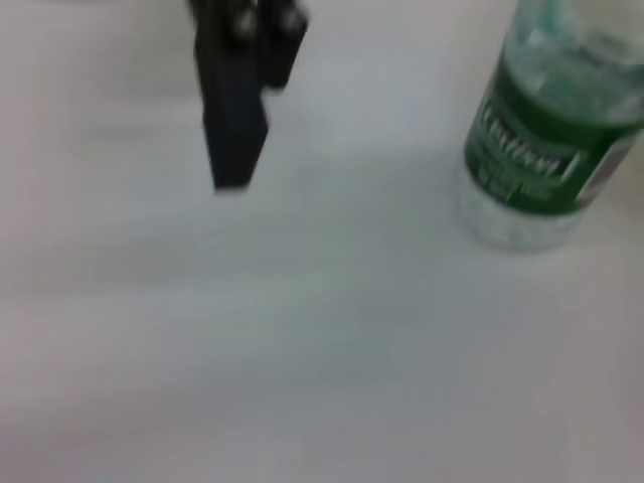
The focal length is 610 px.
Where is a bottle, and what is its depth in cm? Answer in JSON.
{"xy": [548, 132], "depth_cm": 21.4}
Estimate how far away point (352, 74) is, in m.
0.318
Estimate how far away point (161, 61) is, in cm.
31.3
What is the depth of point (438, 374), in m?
0.238
